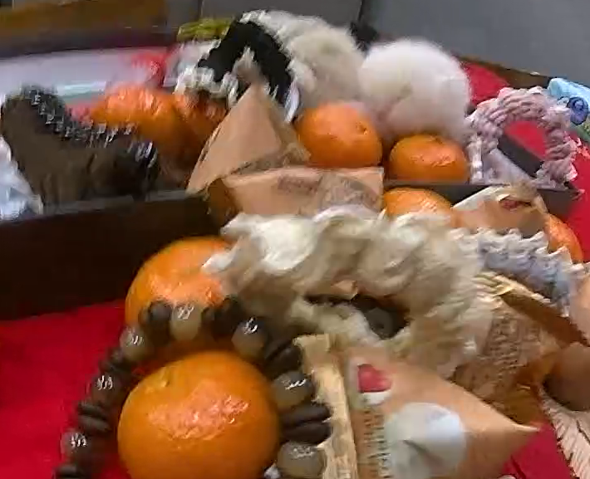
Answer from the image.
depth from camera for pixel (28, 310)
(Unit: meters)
about 0.142 m
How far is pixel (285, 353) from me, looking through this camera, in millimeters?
about 111 mm
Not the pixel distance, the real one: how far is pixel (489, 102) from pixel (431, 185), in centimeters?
about 10.4 cm
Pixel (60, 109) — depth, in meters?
about 0.190 m
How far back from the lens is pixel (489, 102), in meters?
about 0.261 m
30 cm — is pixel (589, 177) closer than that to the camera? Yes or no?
no
